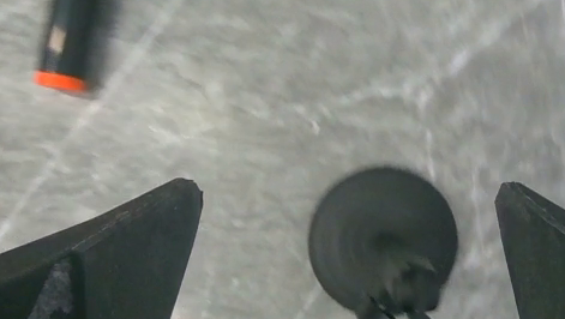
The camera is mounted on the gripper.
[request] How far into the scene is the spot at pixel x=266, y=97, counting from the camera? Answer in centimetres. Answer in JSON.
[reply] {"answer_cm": 42.6}
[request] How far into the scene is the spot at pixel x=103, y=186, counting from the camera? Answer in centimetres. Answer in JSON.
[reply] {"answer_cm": 43.7}
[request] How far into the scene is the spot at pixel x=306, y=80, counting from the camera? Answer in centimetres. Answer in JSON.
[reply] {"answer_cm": 42.3}
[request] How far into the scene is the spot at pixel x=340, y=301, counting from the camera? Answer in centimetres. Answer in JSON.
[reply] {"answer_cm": 40.3}
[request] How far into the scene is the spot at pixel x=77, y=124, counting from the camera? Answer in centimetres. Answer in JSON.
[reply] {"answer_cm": 44.3}
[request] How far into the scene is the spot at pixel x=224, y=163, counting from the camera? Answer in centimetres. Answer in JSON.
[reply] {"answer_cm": 42.7}
